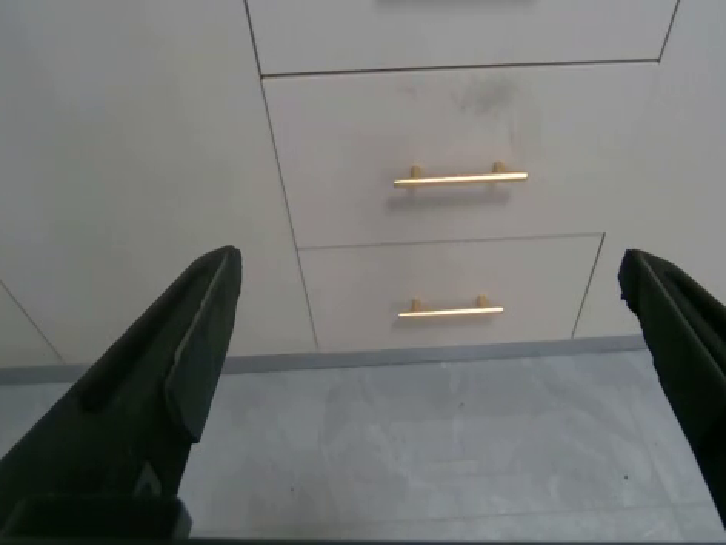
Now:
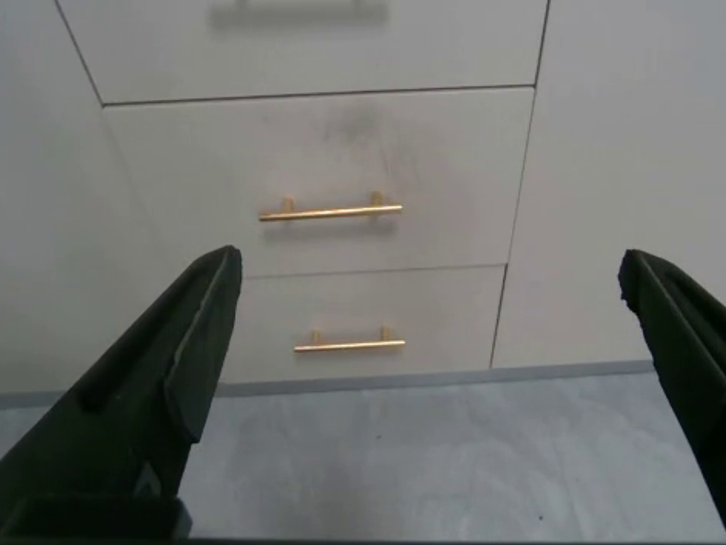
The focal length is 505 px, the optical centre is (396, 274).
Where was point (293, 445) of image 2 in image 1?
[384, 411]
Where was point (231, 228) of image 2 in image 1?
[360, 195]
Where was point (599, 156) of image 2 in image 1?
[704, 129]
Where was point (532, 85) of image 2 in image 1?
[657, 59]
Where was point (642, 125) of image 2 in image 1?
out of view
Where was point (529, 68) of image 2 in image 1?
[656, 43]
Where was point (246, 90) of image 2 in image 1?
[400, 60]
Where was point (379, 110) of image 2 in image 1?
[515, 82]
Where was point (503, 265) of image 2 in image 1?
[601, 234]
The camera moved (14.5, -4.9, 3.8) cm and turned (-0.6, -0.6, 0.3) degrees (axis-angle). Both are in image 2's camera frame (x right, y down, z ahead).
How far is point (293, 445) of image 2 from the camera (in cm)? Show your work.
Same point in image 1: (384, 411)
Lens distortion: small
With the camera's turn undone = (384, 411) rotated by (0.6, 0.6, -0.3) degrees = (390, 405)
Shift in x = 390 - 293 = 97 px
Pixels from centre = 390 - 396 = -6 px
Depth = (focal length × move right - pixels from centre × move ahead) / shift = (505 × 14.5 - (-6) × 3.8) / 97 = (7322.5 - (-22.8)) / 97 = 7345.3 / 97 = 75.7 cm
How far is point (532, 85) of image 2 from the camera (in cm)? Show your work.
Same point in image 1: (657, 59)
Lens distortion: small
With the camera's turn undone = (657, 59) rotated by (0.6, 0.6, -0.3) degrees = (664, 50)
Shift in x = 664 - 532 = 132 px
Pixels from centre = 664 - 396 = 268 px
Depth = (focal length × move right - pixels from centre × move ahead) / shift = (505 × 14.5 - 268 × 3.8) / 132 = (7322.5 - 1018.4) / 132 = 6304.1 / 132 = 47.8 cm
